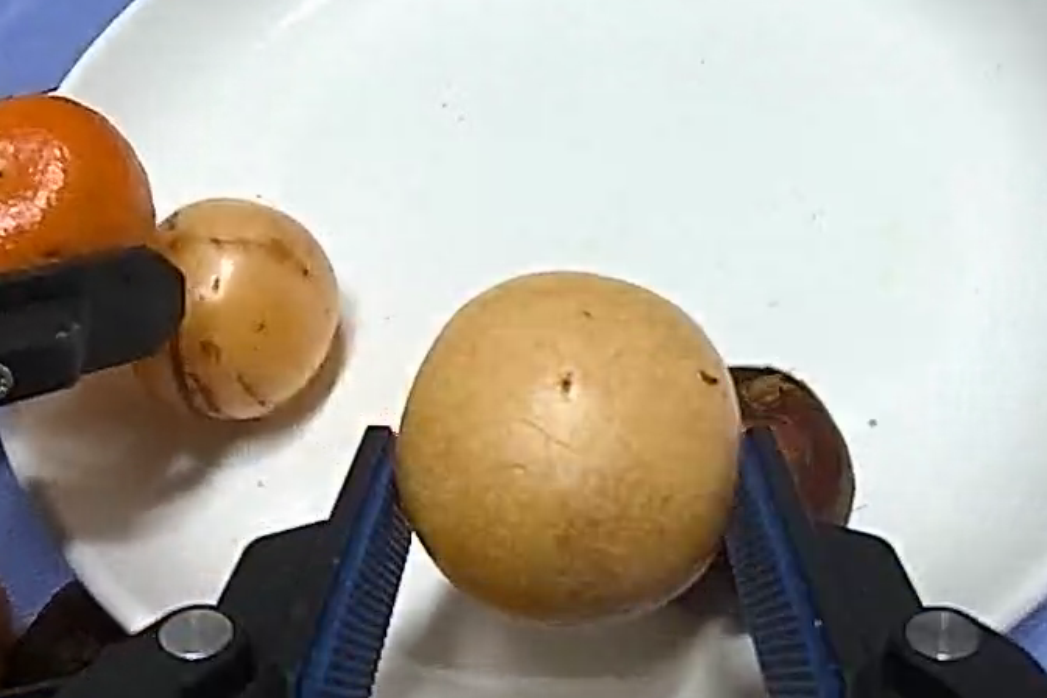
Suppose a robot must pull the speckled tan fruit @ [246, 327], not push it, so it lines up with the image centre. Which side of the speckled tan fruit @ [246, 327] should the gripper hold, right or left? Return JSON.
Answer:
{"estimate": "right"}
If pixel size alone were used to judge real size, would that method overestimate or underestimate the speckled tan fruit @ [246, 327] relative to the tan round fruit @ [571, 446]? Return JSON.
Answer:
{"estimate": "underestimate"}
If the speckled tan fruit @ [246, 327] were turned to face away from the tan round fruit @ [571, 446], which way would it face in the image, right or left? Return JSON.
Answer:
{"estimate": "left"}
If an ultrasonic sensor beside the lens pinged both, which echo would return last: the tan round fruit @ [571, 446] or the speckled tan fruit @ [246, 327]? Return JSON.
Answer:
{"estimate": "the speckled tan fruit"}
